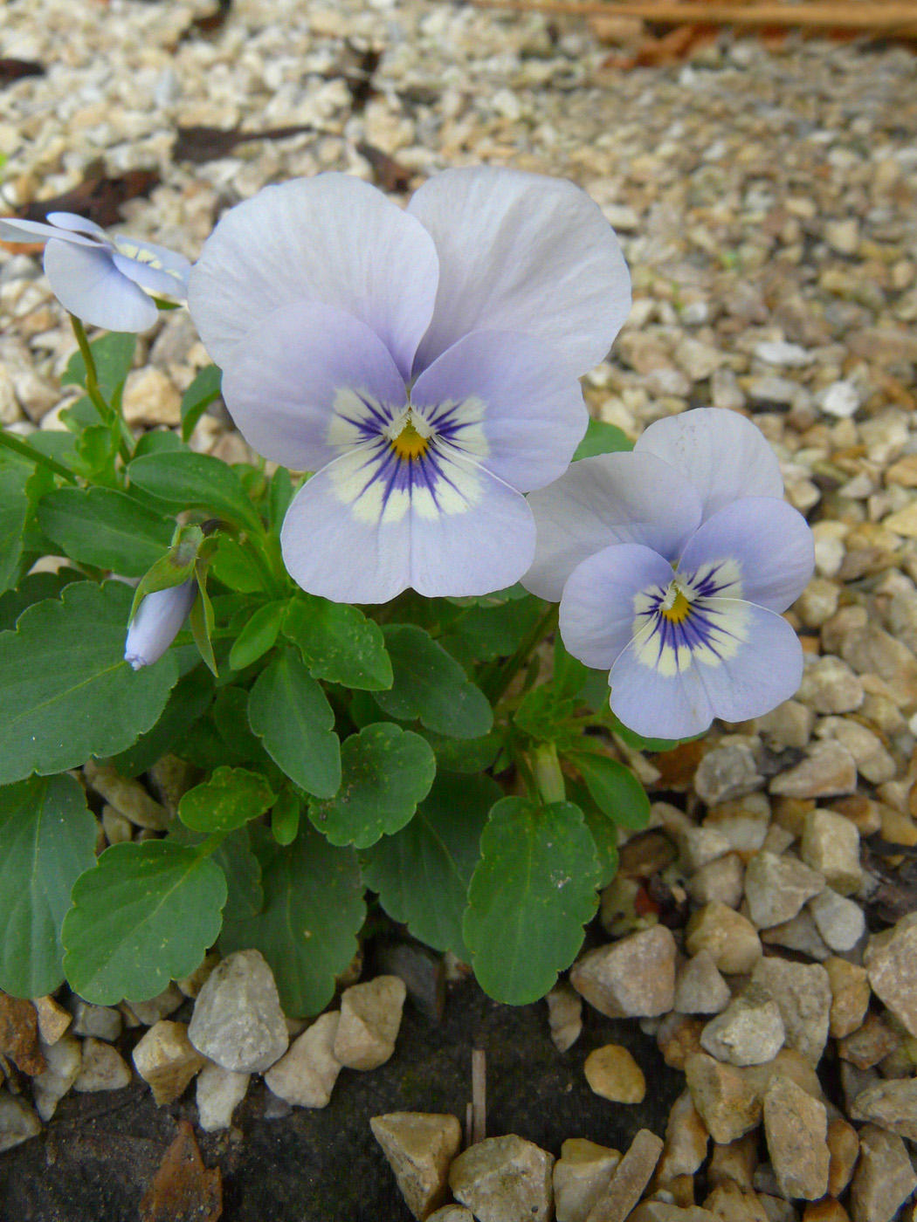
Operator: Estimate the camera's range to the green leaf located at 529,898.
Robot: The depth is 17.5 cm.
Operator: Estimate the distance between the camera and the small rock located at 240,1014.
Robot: Around 17.9 cm.
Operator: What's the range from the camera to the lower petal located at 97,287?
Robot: 17.2 cm.
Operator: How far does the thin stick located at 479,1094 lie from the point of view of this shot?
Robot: 18.4 cm, roughly.
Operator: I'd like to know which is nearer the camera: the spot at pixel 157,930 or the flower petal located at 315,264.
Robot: the flower petal located at 315,264
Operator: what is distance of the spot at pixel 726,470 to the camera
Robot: 15.1 cm, roughly.
